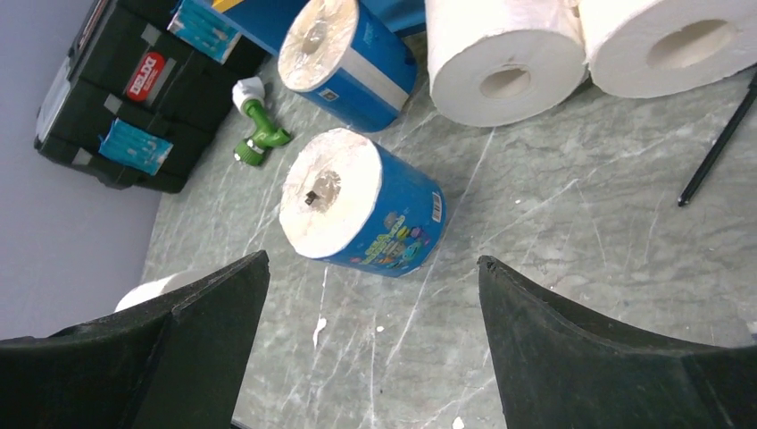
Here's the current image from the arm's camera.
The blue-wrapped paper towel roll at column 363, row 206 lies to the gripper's left.
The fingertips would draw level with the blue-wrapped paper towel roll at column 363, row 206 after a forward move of 10.3 cm.
